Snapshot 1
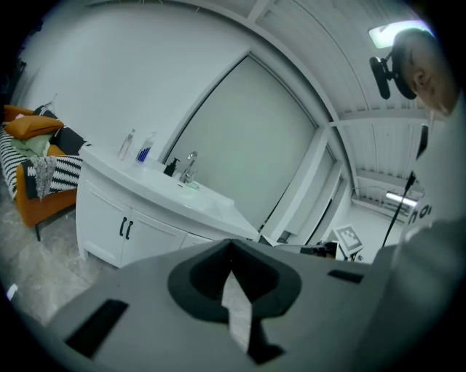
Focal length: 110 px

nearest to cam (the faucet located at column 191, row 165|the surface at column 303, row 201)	The faucet located at column 191, row 165.
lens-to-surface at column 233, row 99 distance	1.019 metres.
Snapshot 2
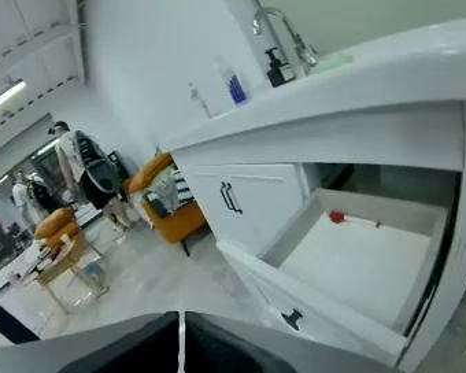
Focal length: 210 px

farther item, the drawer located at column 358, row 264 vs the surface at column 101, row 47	The surface at column 101, row 47.
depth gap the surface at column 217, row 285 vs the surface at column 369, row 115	0.796 metres.
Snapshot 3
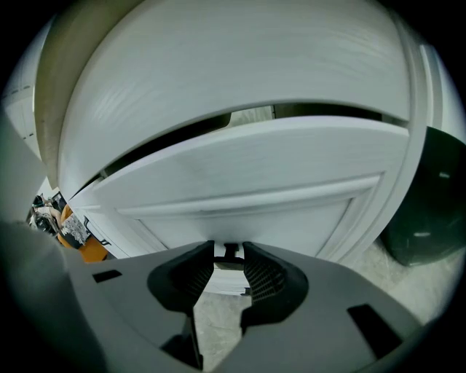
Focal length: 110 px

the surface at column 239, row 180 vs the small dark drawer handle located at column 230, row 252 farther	The small dark drawer handle located at column 230, row 252.
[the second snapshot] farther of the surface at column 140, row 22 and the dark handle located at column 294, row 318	The surface at column 140, row 22.
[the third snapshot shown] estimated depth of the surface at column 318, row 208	0.066 metres.
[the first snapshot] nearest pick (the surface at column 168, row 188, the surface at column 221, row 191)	The surface at column 168, row 188.
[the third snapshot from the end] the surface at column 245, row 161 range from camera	1.233 metres.
